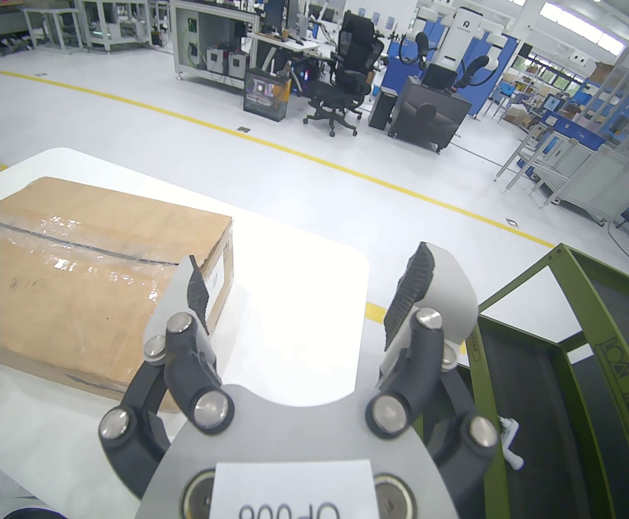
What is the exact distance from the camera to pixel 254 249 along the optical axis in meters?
0.542

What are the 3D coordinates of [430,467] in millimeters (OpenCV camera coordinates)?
(28, 47, 49)

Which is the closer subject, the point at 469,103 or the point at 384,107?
the point at 469,103

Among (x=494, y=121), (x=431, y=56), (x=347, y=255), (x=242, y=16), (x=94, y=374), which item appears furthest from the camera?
(x=494, y=121)

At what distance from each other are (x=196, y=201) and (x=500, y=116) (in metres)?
7.014

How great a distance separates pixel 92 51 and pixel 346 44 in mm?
3837

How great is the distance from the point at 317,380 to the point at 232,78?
11.806ft

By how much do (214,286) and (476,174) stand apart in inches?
144.23

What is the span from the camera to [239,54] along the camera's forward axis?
273.9 cm

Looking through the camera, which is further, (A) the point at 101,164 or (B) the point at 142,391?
(A) the point at 101,164

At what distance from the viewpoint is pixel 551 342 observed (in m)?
0.732

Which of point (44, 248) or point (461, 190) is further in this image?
point (461, 190)

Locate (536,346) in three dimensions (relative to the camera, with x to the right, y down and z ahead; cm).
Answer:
(80.0, 31.3, 74.1)

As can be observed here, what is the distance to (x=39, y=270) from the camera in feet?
0.797

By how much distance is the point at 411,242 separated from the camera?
5.586 feet

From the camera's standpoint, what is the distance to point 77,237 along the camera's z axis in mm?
281

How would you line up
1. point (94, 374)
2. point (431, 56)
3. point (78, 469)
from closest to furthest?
point (94, 374) → point (78, 469) → point (431, 56)

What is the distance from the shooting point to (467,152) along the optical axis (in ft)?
11.331

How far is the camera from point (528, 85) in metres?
4.305

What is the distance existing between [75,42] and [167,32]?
1554 mm

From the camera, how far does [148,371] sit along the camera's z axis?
0.261 feet

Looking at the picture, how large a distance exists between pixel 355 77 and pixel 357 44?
0.412 metres

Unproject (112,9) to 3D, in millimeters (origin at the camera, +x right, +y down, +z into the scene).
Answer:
(-2868, -3721, 3134)
